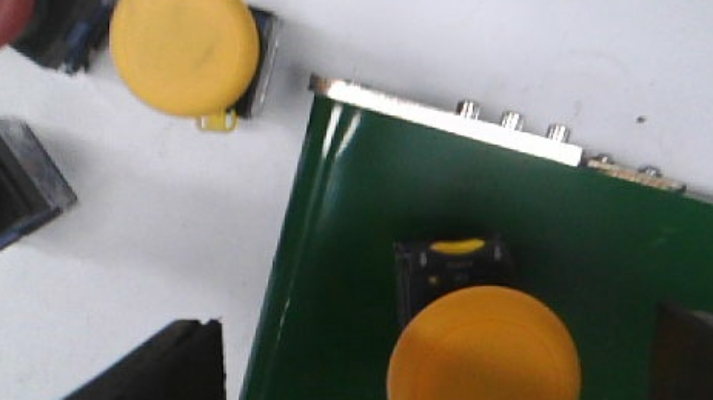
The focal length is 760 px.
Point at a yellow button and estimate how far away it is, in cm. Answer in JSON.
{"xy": [485, 363], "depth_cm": 15.9}
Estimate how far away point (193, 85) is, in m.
0.209
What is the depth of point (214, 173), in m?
0.279
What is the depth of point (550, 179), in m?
0.220
